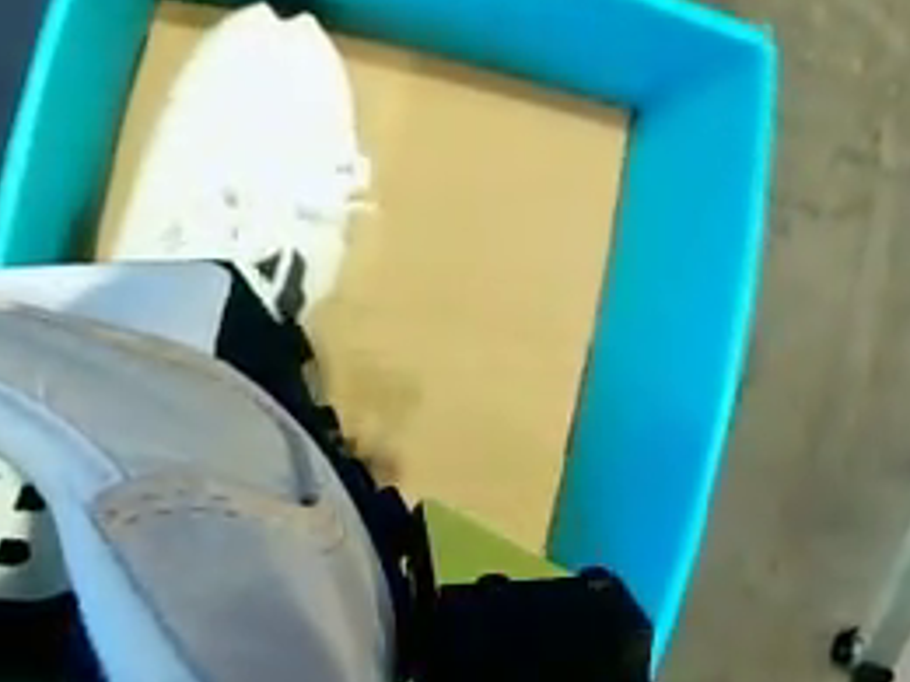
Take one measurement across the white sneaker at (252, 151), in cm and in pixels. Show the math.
Real size: about 9.9 cm
Edge pixels: (158, 119), (366, 191)
Size in pixels = sqrt((366 - 158)^2 + (191 - 119)^2) = 220 px
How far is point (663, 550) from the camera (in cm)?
28.8
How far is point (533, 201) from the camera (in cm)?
40.9
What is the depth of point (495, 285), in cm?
40.5
